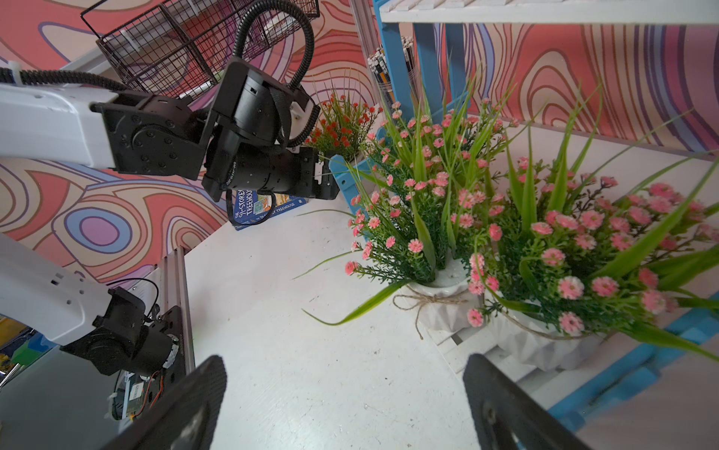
Compute the depth of the spot at pixel (610, 317) in camera coordinates. Measure in centimeters.
Answer:
14.8
Which is closest to the camera between the spot at pixel (620, 293) and the spot at pixel (57, 414)?
Answer:
spot at pixel (620, 293)
please estimate depth for the spot at pixel (83, 91)
Measure in centimeters.
Answer:
22.3
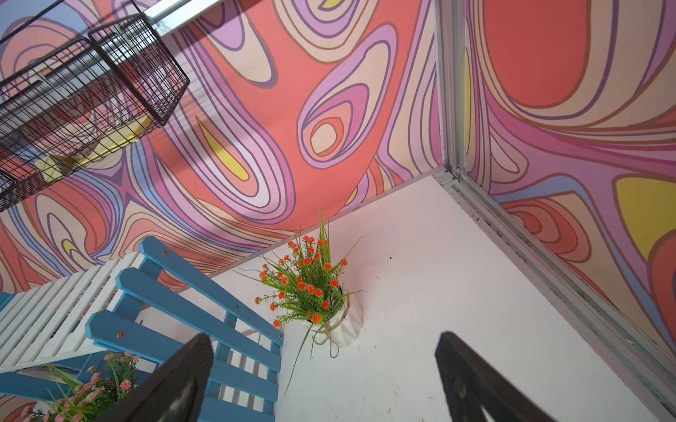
Compute the depth of the spot at pixel (139, 336) in camera coordinates. Measure in centimeters.
Answer:
22.2
please estimate depth for the spot at pixel (476, 382)
Measure in centimeters.
Answer:
7.3
